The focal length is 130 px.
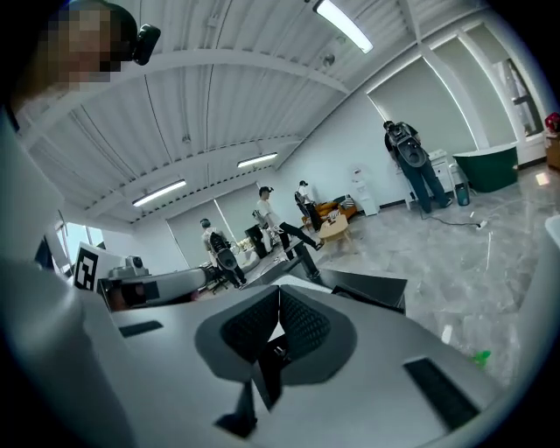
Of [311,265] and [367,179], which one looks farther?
[367,179]

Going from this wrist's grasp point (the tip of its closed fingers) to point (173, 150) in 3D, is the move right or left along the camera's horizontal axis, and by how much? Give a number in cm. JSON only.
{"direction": "left", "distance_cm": 189.9}

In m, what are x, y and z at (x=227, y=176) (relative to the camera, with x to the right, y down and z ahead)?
(-1.827, -1.524, 4.170)

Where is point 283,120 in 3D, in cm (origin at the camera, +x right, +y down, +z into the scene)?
(7.3, -235.2, 263.3)

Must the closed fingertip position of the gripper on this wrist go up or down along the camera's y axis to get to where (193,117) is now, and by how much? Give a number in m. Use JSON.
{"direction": "up", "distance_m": 1.588}

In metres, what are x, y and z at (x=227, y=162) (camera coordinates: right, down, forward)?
(-1.472, -1.612, 3.289)

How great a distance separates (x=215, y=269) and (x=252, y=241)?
1.464 m

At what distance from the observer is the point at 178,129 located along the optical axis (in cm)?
146.2

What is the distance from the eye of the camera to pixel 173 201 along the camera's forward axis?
3.553m

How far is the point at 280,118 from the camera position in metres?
2.517

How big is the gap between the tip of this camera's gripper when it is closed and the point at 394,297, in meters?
0.382

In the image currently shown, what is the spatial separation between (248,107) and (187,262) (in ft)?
14.792

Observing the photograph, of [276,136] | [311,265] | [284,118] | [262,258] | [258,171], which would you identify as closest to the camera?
[311,265]

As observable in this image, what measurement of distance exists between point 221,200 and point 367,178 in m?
4.581

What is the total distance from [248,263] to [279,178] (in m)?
3.645

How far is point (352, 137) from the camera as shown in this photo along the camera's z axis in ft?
8.597

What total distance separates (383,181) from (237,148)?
11.424ft

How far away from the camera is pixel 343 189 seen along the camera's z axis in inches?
136.66

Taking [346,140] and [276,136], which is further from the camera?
[276,136]

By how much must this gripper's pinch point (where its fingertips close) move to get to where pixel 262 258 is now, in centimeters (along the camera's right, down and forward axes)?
(-62.0, 120.6, 418.3)

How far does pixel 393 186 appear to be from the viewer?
2400 mm

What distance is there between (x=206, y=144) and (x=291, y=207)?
390.5 centimetres

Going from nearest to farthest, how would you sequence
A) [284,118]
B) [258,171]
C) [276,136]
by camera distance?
[284,118] < [276,136] < [258,171]

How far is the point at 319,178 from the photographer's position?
3.908m

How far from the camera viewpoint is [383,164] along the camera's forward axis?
7.784 ft

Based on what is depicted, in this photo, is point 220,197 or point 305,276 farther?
point 220,197

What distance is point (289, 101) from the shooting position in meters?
2.045
